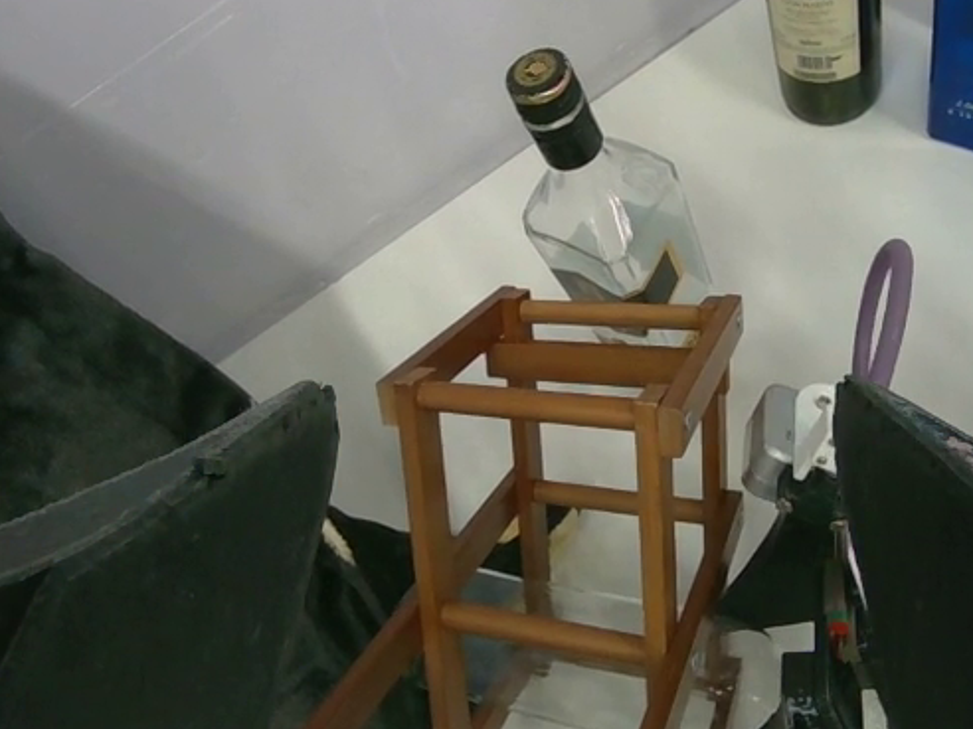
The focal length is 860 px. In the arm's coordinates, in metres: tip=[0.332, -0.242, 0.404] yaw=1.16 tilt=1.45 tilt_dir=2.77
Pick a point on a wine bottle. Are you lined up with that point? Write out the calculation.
Wine bottle: at (606, 218)
Going straight down, the gripper lands at: (797, 688)
Error right in the picture ≈ -0.046 m
Error up in the picture ≈ 0.182 m
Picture right, in the arm's axes = (cos(yaw), sin(yaw)) = (cos(1.16), sin(1.16)) = (0.399, 0.917)
Picture up, in the arm's axes = (-sin(yaw), cos(yaw)) = (-0.917, 0.399)
Move = error right × picture right + error up × picture up = -0.046 × (0.399, 0.917) + 0.182 × (-0.917, 0.399) = (-0.185, 0.030) m
Target = tip + move = (0.332, -0.242) + (-0.185, 0.030) = (0.147, -0.212) m
Length of the move = √((-0.185)² + 0.030²) = 0.187 m
Lined up (within 0.02 m)? 0.187 ≥ 0.02, so no
